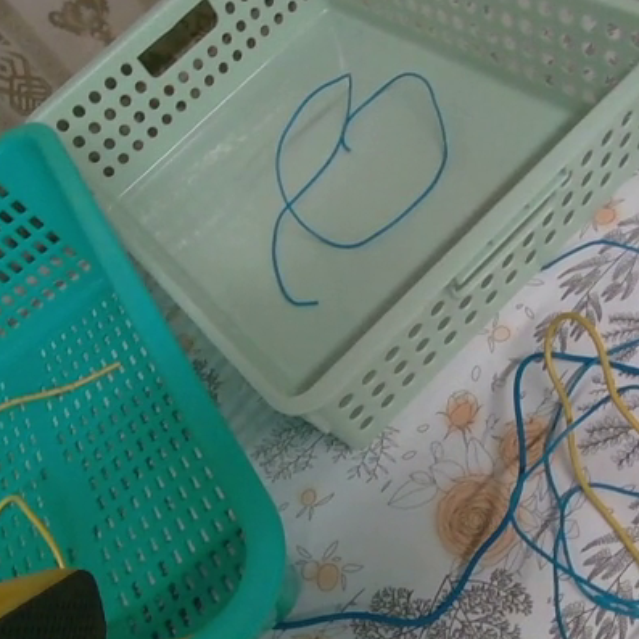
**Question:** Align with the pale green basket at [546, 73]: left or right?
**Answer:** Right

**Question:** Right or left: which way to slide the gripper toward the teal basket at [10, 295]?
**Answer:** Left

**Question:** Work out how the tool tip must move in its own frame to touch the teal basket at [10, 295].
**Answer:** 26.3 cm left, 7.0 cm down, 33.1 cm forward

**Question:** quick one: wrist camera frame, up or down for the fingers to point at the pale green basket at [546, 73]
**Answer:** Up

